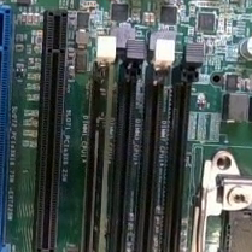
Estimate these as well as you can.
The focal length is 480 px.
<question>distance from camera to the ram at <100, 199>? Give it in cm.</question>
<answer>Roughly 18.0 centimetres</answer>
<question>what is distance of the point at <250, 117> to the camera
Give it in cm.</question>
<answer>Roughly 18.8 centimetres</answer>
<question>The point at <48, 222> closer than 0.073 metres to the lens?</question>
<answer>No</answer>
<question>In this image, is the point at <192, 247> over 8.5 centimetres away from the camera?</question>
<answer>Yes</answer>
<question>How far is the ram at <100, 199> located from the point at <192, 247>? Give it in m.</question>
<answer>Roughly 0.041 metres</answer>
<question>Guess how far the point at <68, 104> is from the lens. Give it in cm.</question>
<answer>Roughly 18.0 centimetres</answer>
